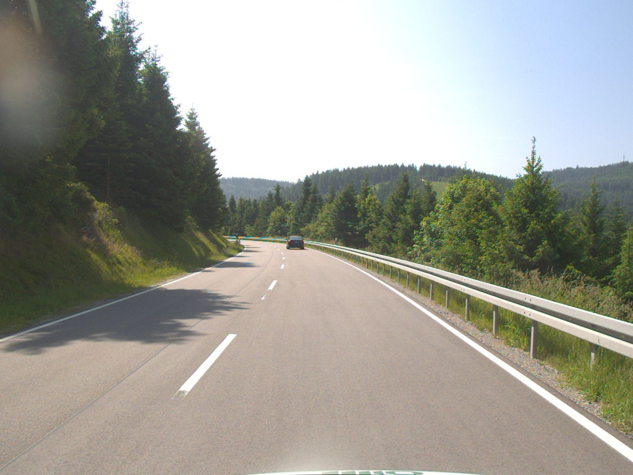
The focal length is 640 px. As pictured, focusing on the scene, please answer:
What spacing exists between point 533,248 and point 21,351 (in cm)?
2188

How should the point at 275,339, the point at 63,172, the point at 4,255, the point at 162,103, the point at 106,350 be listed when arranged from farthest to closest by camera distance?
the point at 162,103
the point at 63,172
the point at 4,255
the point at 275,339
the point at 106,350

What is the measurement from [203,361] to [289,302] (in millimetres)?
7184

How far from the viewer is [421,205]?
2550 inches

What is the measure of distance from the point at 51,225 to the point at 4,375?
56.4ft

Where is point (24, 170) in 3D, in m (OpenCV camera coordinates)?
(-8.85, -1.95, 19.69)

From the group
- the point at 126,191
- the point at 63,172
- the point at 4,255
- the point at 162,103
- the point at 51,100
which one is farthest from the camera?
the point at 162,103

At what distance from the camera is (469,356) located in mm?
8331

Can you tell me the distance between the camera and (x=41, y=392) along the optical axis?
659 centimetres

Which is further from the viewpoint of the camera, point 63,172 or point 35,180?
point 63,172

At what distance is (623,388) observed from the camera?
19.6 feet

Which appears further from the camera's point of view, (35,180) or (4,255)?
(35,180)

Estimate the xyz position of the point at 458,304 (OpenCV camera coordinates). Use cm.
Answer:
(313, 142, 1403)

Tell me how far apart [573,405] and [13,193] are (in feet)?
57.5

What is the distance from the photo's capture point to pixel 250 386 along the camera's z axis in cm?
657

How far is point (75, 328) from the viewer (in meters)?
11.3

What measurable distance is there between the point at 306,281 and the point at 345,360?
13.6 meters

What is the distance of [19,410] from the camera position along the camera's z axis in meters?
5.87

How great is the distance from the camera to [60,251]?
2115 cm

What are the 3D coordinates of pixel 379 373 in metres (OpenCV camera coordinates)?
(0.72, 1.47, 7.24)

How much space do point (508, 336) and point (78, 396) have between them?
6.83m

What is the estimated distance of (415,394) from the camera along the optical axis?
20.6 ft

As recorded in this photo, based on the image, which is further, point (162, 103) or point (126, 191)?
point (162, 103)
